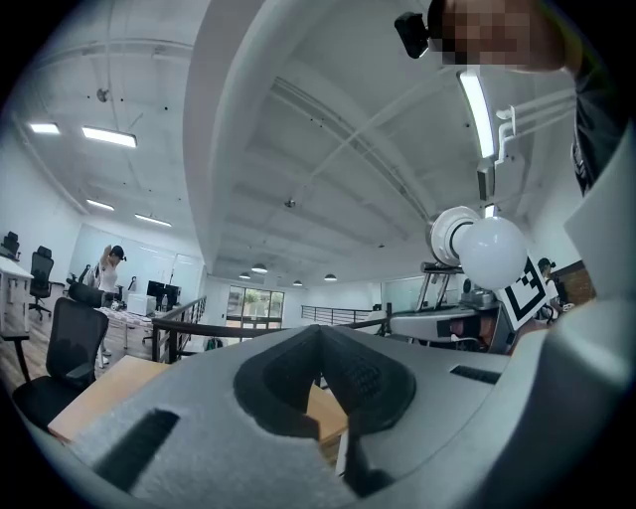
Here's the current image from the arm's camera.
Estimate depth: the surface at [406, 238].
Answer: 16.8 feet
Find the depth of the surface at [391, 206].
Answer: 11.8 feet
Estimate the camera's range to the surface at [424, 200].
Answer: 9.4 feet
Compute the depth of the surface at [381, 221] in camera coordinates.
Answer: 14.0 feet
